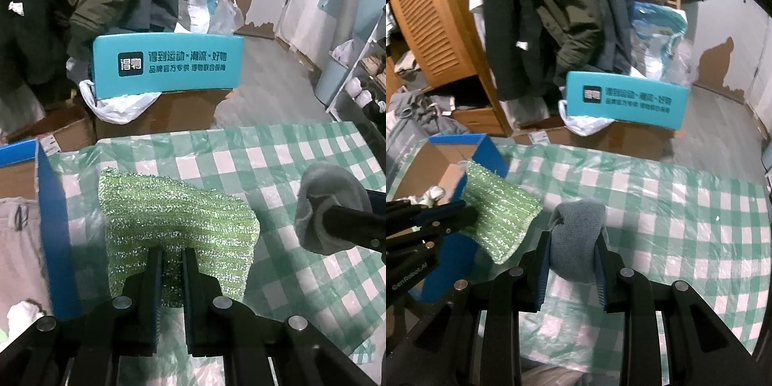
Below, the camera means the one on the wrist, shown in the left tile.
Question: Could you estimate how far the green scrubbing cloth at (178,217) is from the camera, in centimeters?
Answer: 13.3 cm

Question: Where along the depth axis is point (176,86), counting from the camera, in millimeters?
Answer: 512 mm

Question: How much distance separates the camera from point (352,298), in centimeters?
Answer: 29.9 cm

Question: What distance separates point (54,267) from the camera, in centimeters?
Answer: 17.3 cm

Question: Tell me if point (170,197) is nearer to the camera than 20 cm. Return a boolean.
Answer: true

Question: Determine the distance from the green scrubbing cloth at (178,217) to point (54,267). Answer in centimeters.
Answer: 12.2 cm

